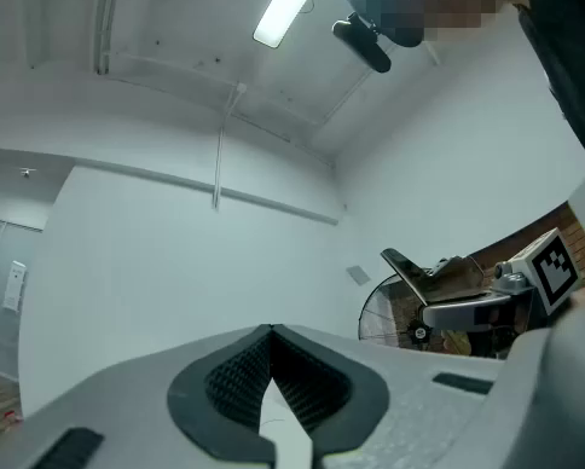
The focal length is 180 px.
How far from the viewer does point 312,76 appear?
1606 millimetres

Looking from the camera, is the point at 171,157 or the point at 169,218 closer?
the point at 169,218

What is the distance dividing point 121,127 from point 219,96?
1.138 metres

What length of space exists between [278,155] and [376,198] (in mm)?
1105

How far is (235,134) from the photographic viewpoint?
5.238 feet

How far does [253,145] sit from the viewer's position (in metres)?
1.673

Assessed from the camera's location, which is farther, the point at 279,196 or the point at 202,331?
the point at 279,196

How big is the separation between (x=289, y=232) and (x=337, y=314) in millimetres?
796

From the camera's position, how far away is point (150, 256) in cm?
82.3

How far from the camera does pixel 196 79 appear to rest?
1.426m

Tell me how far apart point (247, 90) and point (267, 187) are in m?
0.992

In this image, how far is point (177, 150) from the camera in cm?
115.0

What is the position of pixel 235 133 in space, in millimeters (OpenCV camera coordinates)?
(-543, -1003, 1604)

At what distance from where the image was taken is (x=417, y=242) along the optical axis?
1417 millimetres

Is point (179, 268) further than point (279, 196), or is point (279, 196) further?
point (279, 196)

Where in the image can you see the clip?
[429, 276]

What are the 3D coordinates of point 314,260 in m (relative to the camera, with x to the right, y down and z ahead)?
(0.192, 0.221, 1.550)

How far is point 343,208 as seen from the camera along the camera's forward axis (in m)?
2.098
